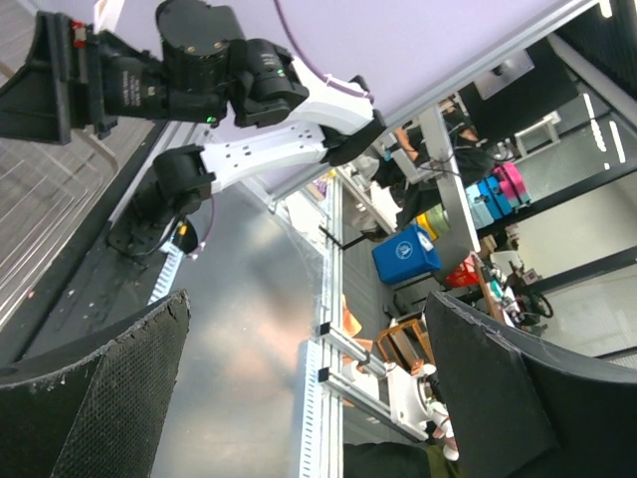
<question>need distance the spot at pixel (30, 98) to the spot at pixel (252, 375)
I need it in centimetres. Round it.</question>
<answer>Straight line: 52 centimetres.</answer>
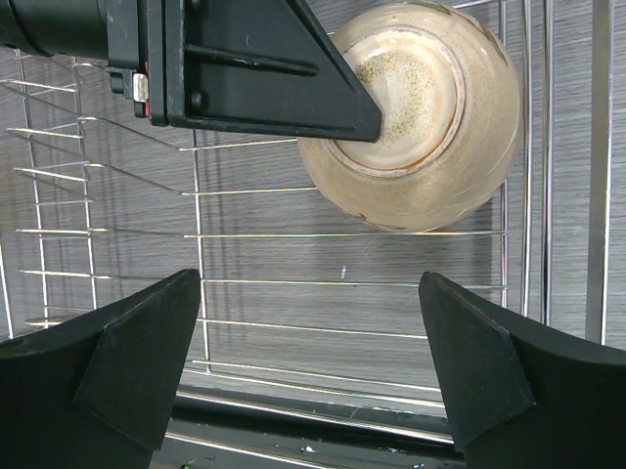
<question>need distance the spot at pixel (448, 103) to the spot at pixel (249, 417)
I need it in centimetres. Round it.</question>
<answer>Straight line: 27 centimetres.</answer>
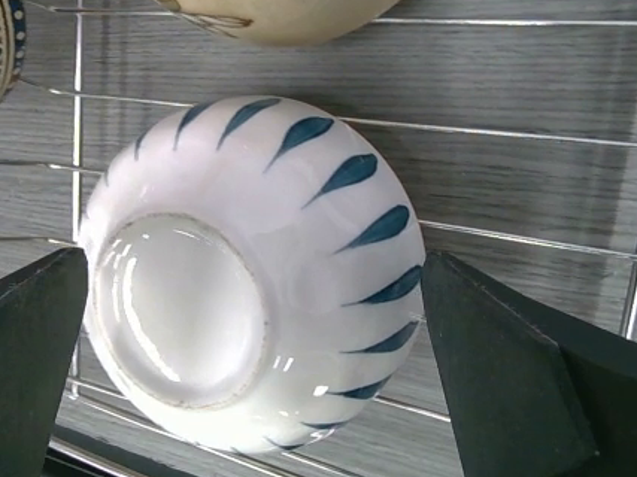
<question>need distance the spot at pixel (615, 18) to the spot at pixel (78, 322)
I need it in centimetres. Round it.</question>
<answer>Straight line: 17 centimetres.</answer>
